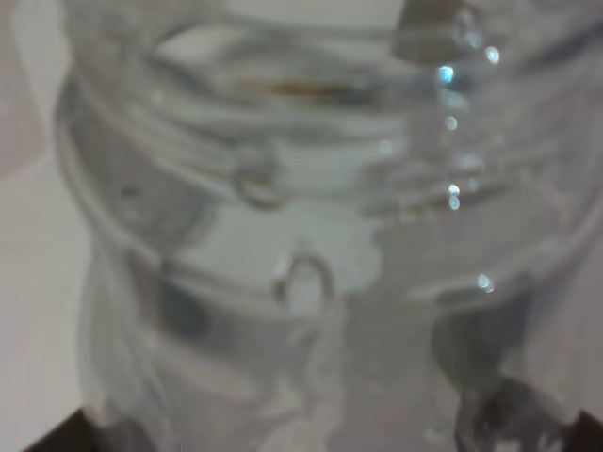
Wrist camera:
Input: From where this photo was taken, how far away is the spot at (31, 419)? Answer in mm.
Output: Roughly 366 millimetres.
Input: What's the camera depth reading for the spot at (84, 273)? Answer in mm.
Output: Roughly 317 millimetres.
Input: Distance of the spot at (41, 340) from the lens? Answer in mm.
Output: Roughly 331 millimetres.
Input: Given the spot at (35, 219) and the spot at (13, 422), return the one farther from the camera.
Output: The spot at (13, 422).
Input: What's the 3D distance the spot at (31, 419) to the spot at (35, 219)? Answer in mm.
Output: Roughly 171 millimetres.
